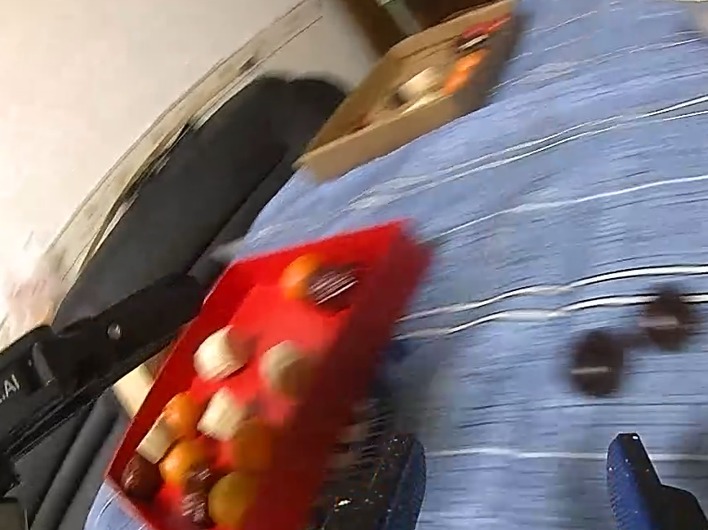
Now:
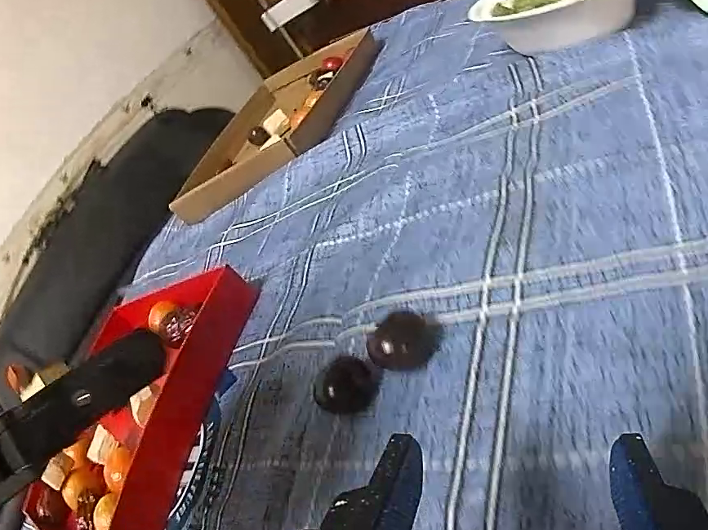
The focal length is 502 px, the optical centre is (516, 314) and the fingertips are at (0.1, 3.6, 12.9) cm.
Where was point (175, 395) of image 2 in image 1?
[335, 362]
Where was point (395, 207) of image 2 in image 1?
[605, 177]
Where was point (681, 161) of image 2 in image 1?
out of view
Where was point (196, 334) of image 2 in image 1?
[361, 296]
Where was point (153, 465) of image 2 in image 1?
[306, 442]
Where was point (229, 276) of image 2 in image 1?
[398, 234]
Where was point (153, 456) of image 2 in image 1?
[305, 432]
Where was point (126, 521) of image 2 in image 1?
[266, 505]
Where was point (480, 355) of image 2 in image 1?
out of view
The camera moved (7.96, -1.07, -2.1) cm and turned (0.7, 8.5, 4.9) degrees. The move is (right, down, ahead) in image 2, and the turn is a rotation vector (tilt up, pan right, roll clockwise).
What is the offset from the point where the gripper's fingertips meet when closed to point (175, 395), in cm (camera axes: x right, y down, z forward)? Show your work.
Same point in image 1: (335, 362)
Lens distortion: too large to triangulate
Depth ≈ 24.8 cm
Right of the camera ≈ -20.5 cm
Down from the camera ≈ 4.8 cm
From the fingertips = (right, down, depth) - fingertips = (-20.5, 4.8, 24.8) - (0.1, 3.6, 12.9) = (-20.6, 1.2, 11.9) cm
Between the fingers? no
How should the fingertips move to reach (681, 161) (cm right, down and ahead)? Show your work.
Same point in image 1: out of view, so can't triangulate
Depth ≈ 22.7 cm
Right of the camera ≈ 8.0 cm
Down from the camera ≈ -7.4 cm
From the fingertips = (right, down, depth) - fingertips = (8.0, -7.4, 22.7) - (0.1, 3.6, 12.9) = (7.9, -11.0, 9.8) cm
Between the fingers? no
